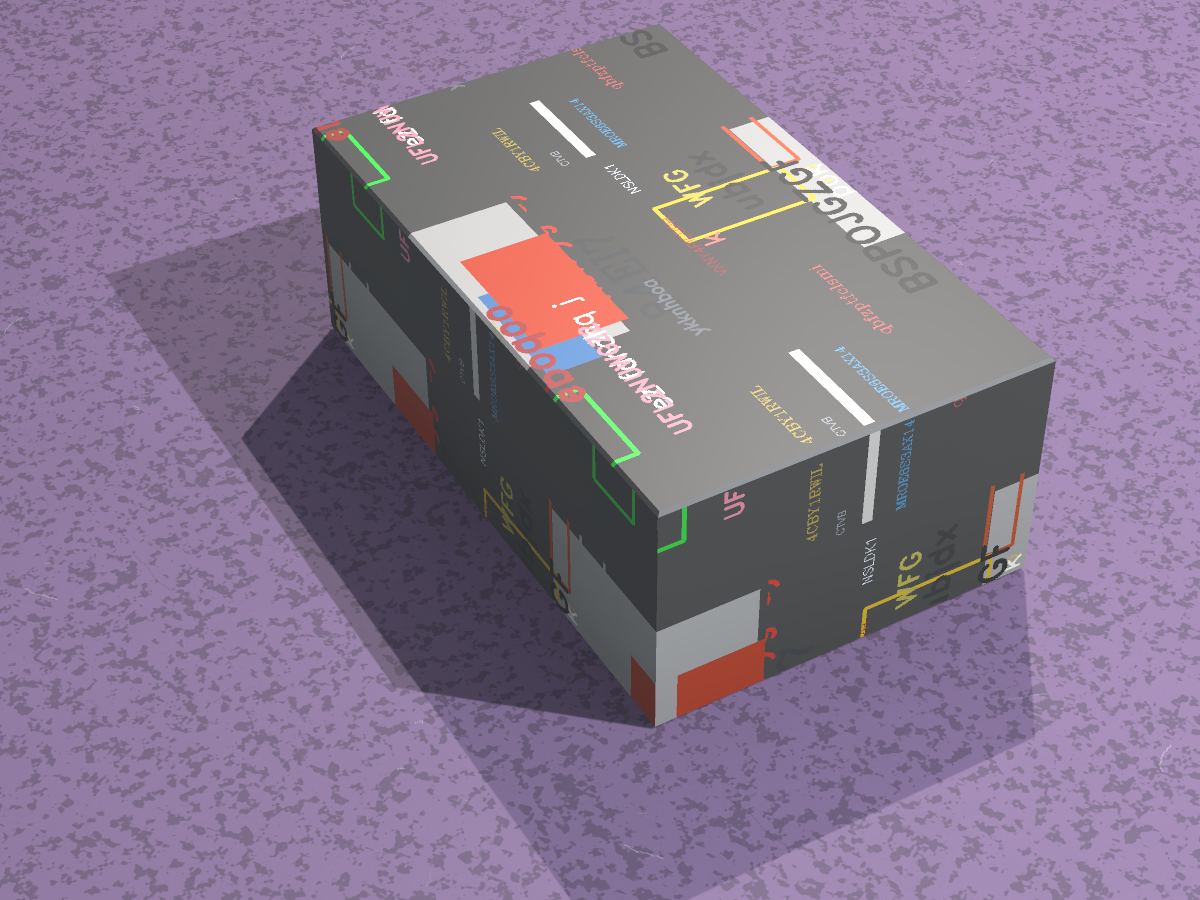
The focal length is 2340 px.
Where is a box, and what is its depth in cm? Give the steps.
Position in the image: (679, 363)
Edge pixels: (475, 503), (858, 194)
Apparent size = √((858 − 475)² + (503 − 194)²) = 492 px
Actual size ≈ 11.7 cm
Distance = focal length × actual size / apparent size = 2340 × 11.7 / 492 = 55.6 cm
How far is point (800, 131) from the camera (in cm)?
69.2
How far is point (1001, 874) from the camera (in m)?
0.479
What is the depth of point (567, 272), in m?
0.532
